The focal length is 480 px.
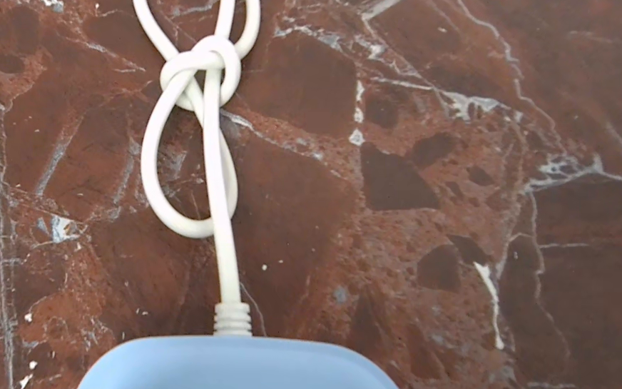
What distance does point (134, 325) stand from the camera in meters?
0.163

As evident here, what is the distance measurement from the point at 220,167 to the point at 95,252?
0.056 metres

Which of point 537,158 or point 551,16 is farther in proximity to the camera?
point 551,16

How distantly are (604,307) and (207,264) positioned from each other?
0.133 meters

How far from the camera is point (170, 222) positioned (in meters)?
0.168

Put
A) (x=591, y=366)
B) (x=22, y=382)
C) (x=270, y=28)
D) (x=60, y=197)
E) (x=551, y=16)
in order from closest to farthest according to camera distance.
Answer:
(x=22, y=382) < (x=60, y=197) < (x=591, y=366) < (x=270, y=28) < (x=551, y=16)

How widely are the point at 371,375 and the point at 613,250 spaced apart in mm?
110

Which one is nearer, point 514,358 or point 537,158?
point 514,358

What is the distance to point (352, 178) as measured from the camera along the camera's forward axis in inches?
7.85

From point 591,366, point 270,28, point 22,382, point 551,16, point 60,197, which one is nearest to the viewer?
point 22,382

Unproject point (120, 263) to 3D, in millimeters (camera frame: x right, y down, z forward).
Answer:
(-70, 24, 168)

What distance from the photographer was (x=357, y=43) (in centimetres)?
22.1

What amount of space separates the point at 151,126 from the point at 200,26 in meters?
0.057

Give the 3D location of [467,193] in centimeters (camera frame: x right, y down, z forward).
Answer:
(5.4, -0.1, 20.7)

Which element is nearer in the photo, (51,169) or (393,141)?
(51,169)

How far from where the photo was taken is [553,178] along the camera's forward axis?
0.216 metres

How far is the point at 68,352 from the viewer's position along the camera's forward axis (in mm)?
154

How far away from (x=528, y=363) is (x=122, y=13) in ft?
0.650

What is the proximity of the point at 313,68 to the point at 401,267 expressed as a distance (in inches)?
3.23

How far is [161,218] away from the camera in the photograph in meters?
0.168

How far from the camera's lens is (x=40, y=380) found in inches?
5.86

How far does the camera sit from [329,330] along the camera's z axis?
0.179 m

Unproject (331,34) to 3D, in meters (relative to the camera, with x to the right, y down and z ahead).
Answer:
(0.007, -0.065, 0.220)
